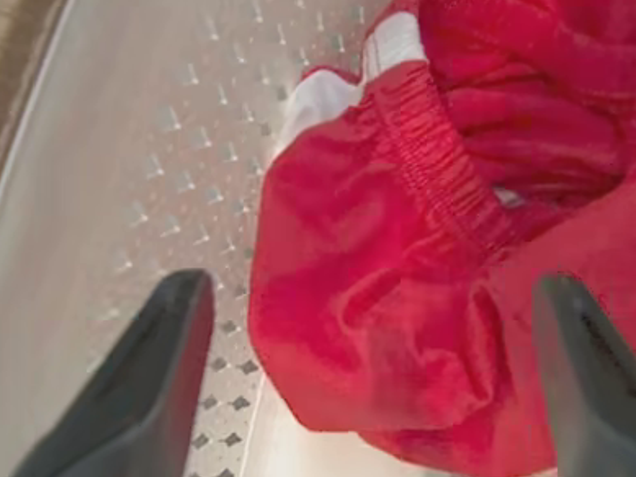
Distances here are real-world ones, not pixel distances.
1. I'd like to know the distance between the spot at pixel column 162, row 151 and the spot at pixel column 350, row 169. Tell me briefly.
roughly 0.050 m
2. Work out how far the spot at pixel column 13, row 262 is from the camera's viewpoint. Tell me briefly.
0.158 m from the camera.
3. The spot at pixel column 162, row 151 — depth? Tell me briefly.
About 0.193 m from the camera.
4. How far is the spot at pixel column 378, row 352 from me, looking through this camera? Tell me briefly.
About 0.201 m from the camera.
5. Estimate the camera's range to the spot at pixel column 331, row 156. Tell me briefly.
0.216 m or so.
